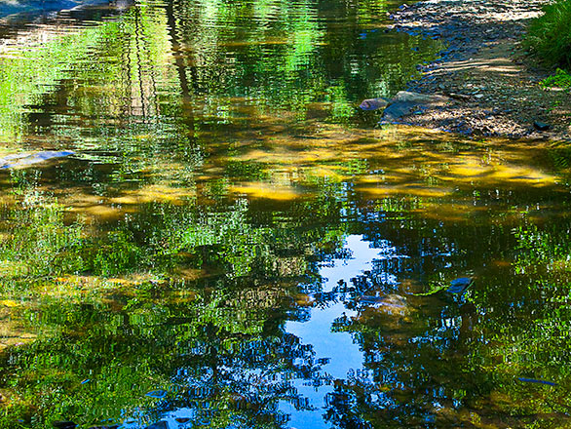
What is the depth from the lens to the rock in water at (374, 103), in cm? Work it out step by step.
Edges: (359, 105), (390, 102)
Actual size across the view ≈ 29.5 cm
Size in the image = √((390 − 359)² + (105 − 102)²) = 31 px
Focal length ≈ 800 px
Distance = focal length × actual size ÷ size in the image = 800 × 29.5 ÷ 31 = 761.3 cm
